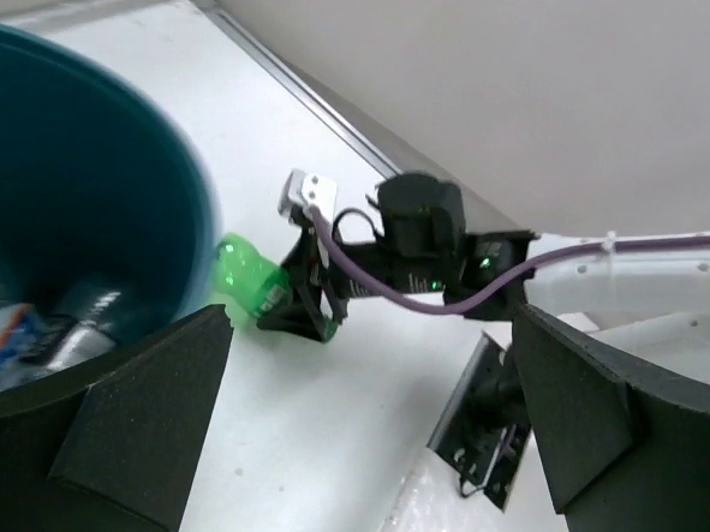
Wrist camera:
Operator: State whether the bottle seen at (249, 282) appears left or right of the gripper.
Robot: left
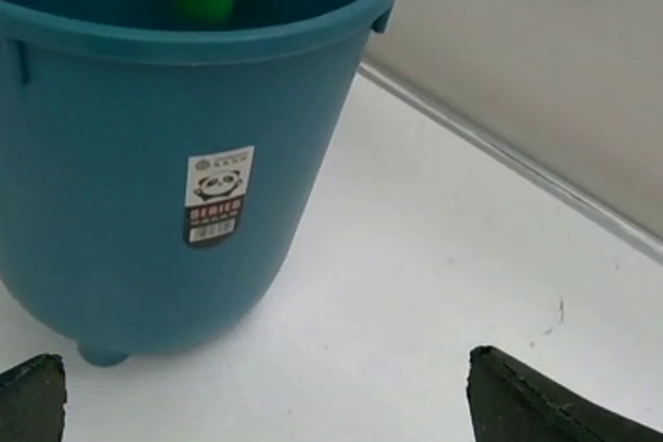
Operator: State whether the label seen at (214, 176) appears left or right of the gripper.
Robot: left
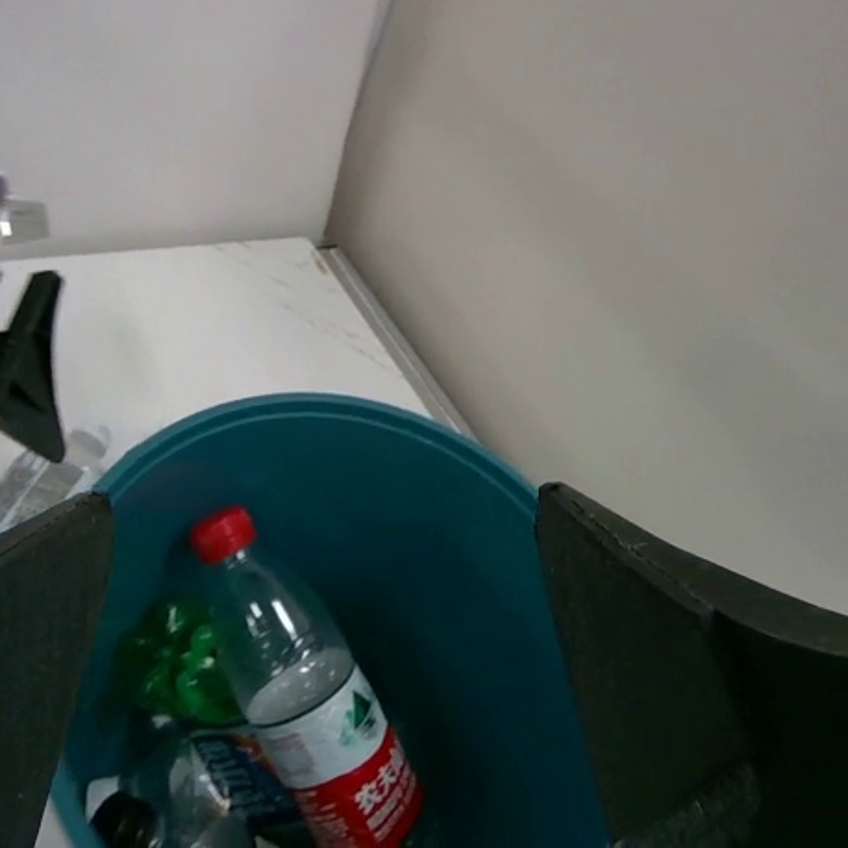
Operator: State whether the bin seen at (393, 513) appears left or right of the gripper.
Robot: right
